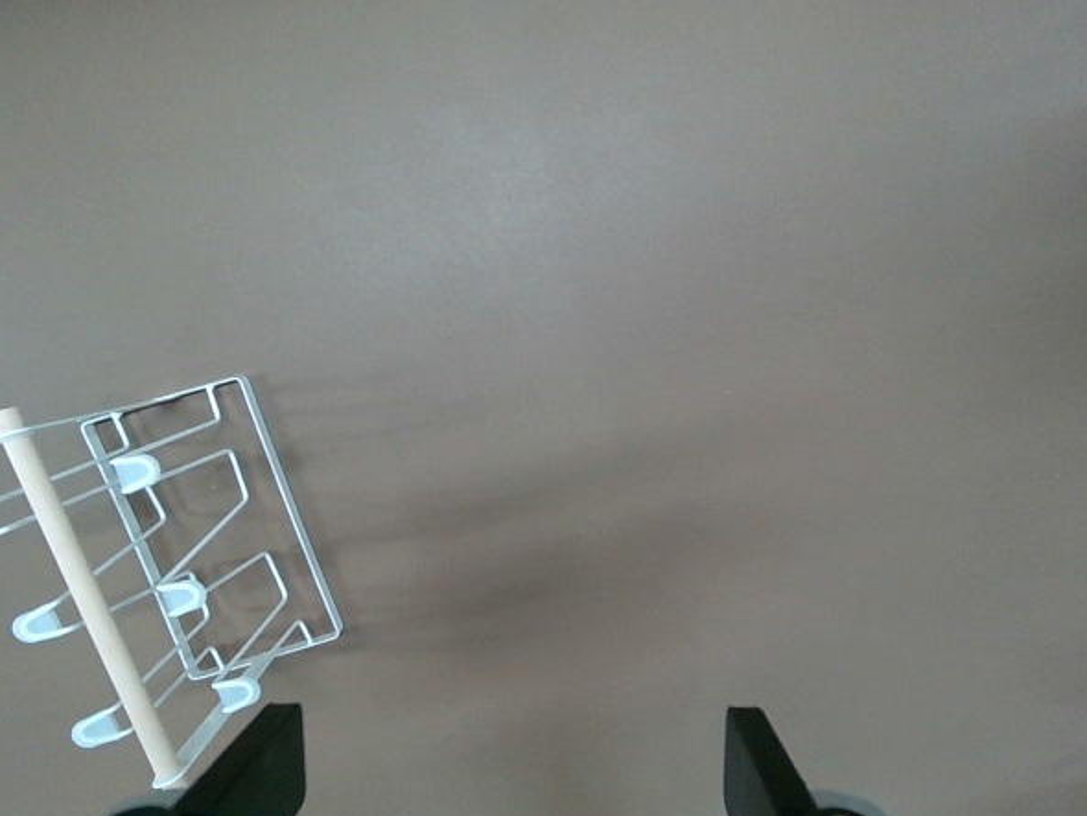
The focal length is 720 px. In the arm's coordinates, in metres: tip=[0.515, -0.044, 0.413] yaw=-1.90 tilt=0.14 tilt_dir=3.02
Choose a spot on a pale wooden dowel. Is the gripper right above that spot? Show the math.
Pale wooden dowel: at (19, 446)
Going straight down, the gripper lands at: (535, 413)
Error right in the picture ≈ -0.277 m
Error up in the picture ≈ 0.019 m, ignoring height (the point only appears below the landing spot because of the viewpoint)
Picture right, in the arm's axes = (cos(yaw), sin(yaw)) = (cos(-1.90), sin(-1.90)) = (-0.323, -0.946)
Picture up, in the arm's axes = (-sin(yaw), cos(yaw)) = (0.946, -0.323)
Move = error right * picture right + error up * picture up = -0.277 * (-0.323, -0.946) + 0.019 * (0.946, -0.323) = (0.107, 0.256) m
New position = tip + move = (0.515, -0.044) + (0.107, 0.256) = (0.622, 0.212) m
Distance to move = sqrt(0.107^2 + 0.256^2) = 0.277 m
Lined up (within 0.02 m)? 0.277 >= 0.02, so no
